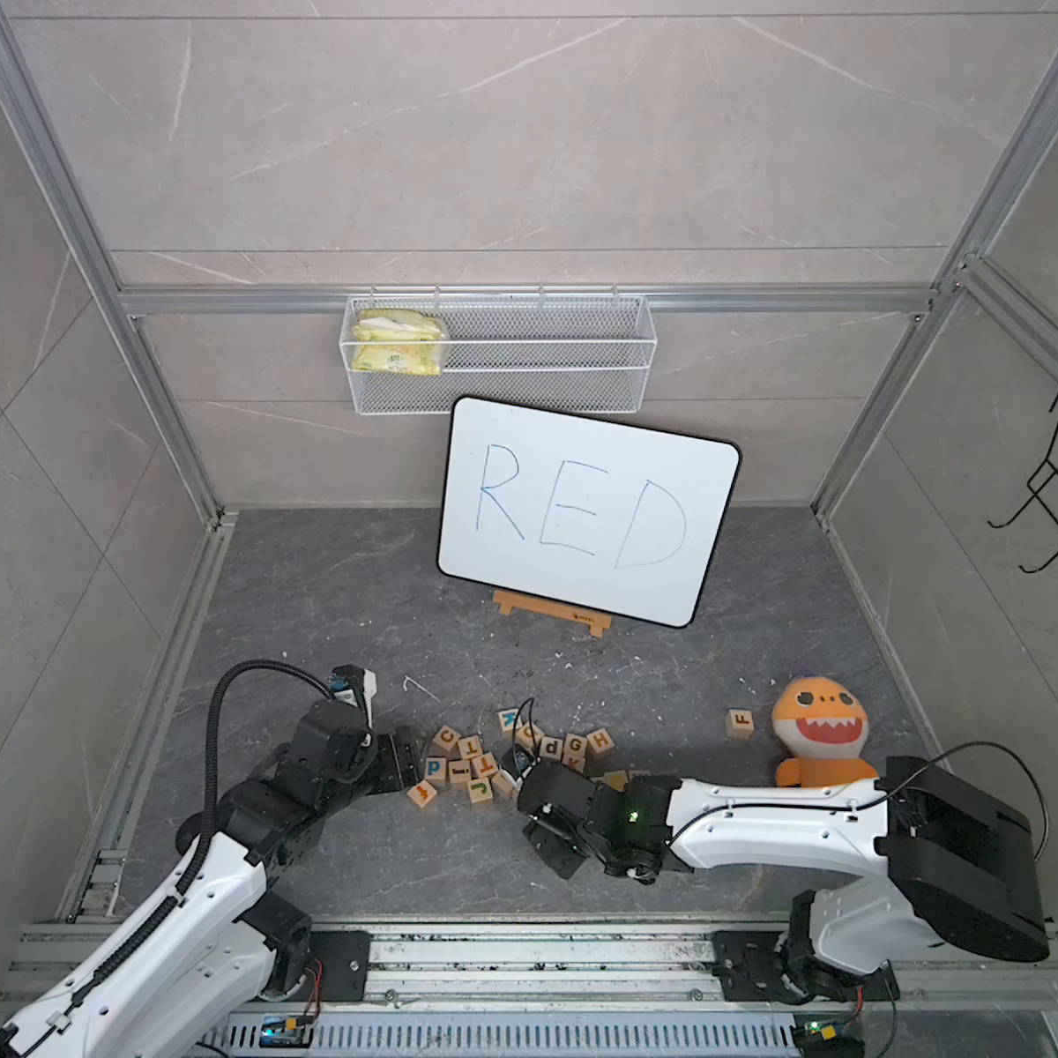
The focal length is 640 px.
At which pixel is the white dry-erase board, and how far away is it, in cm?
(544, 503), 98.1 cm
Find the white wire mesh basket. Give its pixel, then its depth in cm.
(412, 353), 88.8 cm
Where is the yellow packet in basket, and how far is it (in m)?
(398, 343), 0.888 m
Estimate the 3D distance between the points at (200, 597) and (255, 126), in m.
0.72
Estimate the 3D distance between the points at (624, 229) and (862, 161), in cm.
29.8
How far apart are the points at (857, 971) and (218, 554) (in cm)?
110.7
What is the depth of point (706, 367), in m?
1.04
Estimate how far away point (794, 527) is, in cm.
121.9
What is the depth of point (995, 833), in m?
0.46
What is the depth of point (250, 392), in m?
1.08
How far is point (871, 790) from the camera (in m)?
0.47
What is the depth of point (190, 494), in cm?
121.3
